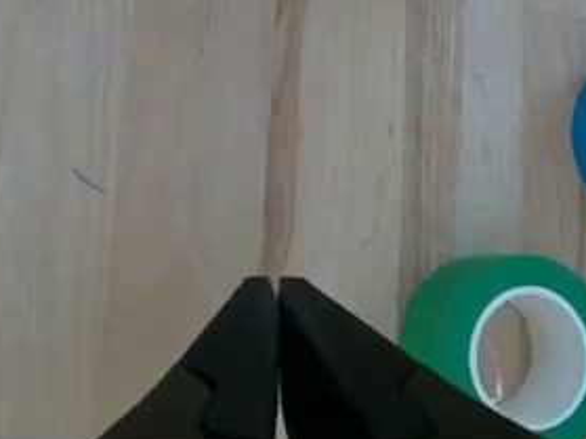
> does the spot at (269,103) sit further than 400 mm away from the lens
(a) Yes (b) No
b
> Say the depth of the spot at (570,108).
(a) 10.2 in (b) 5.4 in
a
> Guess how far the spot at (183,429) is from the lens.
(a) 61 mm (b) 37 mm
a
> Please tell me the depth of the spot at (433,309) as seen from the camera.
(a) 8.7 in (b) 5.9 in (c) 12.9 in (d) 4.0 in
a
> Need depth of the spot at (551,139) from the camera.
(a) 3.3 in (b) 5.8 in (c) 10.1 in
c
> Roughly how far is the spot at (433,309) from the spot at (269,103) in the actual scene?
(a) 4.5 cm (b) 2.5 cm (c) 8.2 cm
c
